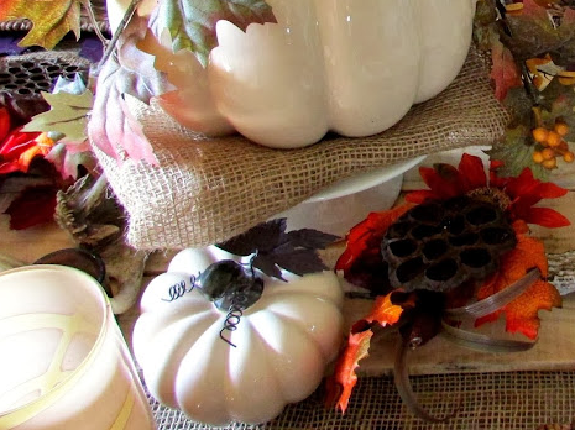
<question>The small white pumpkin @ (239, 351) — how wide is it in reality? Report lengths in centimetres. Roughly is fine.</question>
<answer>12 centimetres.</answer>
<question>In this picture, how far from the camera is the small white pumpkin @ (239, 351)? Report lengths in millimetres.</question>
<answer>832 millimetres.</answer>
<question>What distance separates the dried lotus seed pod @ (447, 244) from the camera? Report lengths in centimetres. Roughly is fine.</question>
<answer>86 centimetres.</answer>
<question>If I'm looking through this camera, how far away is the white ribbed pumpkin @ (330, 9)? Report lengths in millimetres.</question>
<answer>812 millimetres.</answer>
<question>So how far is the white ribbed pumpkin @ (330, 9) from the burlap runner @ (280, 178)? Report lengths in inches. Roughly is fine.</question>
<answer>5 inches.</answer>
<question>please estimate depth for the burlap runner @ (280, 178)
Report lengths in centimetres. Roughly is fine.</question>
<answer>84 centimetres.</answer>
